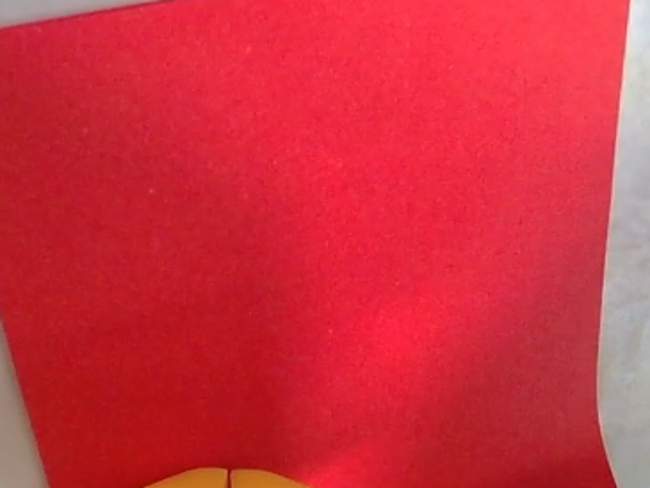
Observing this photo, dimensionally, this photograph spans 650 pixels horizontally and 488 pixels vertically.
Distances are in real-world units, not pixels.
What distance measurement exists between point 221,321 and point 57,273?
0.02 m

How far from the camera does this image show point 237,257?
82 mm

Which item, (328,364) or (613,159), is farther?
(613,159)

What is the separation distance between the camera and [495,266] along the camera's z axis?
0.358 ft

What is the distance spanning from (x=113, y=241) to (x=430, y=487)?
72 millimetres

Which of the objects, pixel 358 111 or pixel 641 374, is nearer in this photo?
pixel 358 111

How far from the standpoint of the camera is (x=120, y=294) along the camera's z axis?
0.244ft

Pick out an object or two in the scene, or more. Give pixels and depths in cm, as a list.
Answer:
- curling red sheet (289, 223): 8.5 cm

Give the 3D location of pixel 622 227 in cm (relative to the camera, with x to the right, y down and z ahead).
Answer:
(5.0, -0.3, 12.6)

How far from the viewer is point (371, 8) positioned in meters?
0.08

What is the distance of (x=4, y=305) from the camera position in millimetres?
68

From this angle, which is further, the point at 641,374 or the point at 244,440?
the point at 641,374

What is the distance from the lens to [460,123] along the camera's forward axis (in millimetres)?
96

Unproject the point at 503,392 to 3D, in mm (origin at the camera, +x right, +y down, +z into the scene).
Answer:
(29, 25, 120)

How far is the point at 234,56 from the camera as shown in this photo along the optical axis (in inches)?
2.91

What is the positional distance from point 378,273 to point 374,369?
15mm

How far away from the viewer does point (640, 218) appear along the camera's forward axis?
128mm

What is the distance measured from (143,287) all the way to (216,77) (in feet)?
0.08
